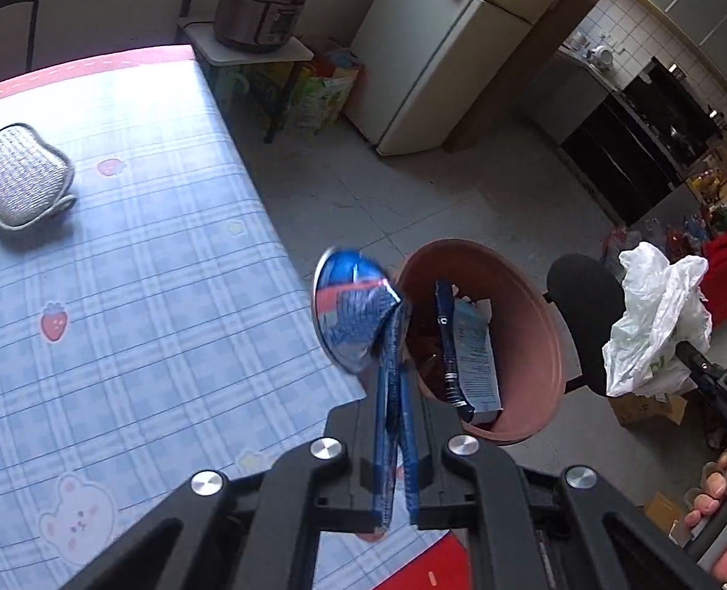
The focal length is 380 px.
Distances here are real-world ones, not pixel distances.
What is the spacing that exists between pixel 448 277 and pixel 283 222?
89.2 cm

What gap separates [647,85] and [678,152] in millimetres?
664

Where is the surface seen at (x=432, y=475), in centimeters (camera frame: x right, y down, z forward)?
(1.3, 3.7, 7.0)

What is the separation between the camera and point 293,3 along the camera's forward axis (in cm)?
85.1

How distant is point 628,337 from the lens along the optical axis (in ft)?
0.910

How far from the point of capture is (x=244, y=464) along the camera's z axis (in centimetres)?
22.5

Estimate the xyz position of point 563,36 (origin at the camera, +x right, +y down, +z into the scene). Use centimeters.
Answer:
(98.3, -130.3, 137.7)

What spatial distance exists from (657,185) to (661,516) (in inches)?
96.09

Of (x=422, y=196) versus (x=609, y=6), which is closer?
(x=422, y=196)

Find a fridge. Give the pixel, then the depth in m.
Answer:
[450, 47], 1.154 m

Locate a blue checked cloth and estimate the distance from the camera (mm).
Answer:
(112, 317), 232 mm

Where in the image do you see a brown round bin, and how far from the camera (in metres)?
[518,305], 0.500 metres

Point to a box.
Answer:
(472,360)

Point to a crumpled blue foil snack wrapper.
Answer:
[355,310]

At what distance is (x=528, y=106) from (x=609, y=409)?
2370mm

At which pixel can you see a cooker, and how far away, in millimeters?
(262,7), 819 millimeters

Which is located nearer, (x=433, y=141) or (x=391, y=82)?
(x=391, y=82)

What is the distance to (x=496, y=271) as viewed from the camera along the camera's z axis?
493 millimetres

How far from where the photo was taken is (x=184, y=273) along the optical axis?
0.272m

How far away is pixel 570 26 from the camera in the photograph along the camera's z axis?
4.270ft

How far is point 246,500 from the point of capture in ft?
0.217

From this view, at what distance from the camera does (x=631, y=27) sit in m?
2.053

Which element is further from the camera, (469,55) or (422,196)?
(422,196)
